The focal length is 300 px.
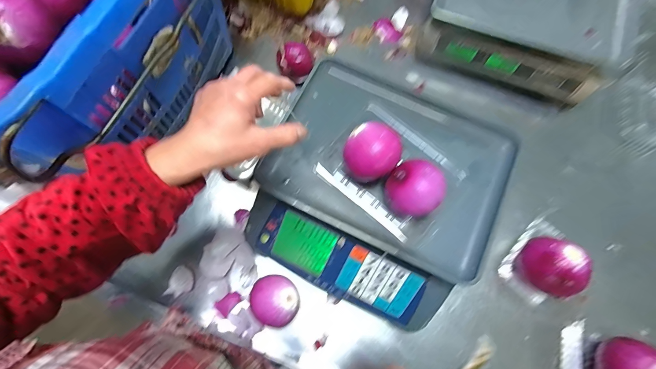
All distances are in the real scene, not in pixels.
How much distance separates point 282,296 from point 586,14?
0.704 m

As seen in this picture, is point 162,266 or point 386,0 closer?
point 162,266

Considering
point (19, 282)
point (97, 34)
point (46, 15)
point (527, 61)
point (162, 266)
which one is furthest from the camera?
point (527, 61)

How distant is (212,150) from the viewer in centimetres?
27.5

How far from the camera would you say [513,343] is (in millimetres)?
491

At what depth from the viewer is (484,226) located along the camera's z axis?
1.337 feet

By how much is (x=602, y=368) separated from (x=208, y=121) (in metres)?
0.644

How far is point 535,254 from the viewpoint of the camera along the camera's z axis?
1.538ft

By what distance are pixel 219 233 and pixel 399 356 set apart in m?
0.355

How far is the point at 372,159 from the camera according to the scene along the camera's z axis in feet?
1.222

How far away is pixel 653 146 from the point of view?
1.972 feet

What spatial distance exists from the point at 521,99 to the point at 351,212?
45.9 centimetres

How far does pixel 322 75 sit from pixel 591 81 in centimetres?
48.5

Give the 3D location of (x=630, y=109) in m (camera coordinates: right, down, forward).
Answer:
(0.611, -0.152, 0.607)

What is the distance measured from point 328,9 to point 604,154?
0.645 m

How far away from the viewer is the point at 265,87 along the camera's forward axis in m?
0.296

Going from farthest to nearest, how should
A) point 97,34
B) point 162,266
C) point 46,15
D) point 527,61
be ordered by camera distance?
point 527,61 > point 162,266 > point 46,15 > point 97,34

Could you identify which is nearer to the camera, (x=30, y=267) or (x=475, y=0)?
(x=30, y=267)

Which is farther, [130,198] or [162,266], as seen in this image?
[162,266]

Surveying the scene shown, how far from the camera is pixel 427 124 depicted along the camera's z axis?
46.0 cm

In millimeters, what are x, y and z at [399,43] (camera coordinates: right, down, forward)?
(153, -300, 641)

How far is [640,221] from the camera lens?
1.820 feet

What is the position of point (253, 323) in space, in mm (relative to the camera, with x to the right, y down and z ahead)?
(-118, 221, 479)
